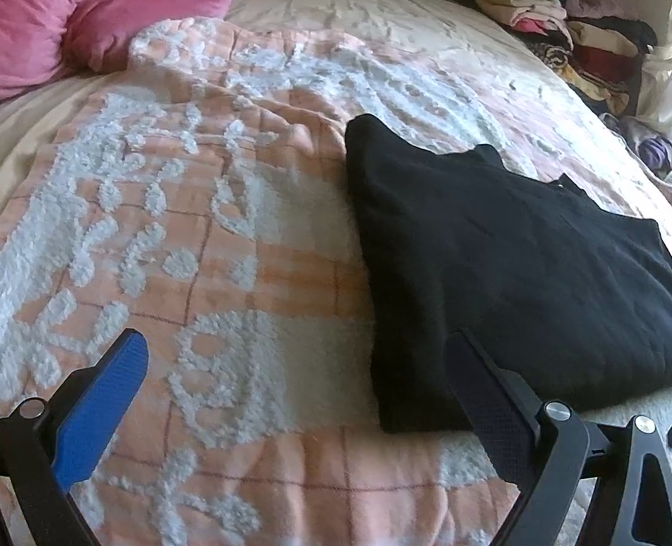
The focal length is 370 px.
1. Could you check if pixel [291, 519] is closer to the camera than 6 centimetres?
no
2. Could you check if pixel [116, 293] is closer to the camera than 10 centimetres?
no
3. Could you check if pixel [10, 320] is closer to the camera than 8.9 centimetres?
no
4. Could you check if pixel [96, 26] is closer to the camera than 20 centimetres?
no
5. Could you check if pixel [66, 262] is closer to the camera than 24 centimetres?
yes
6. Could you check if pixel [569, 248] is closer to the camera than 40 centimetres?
yes
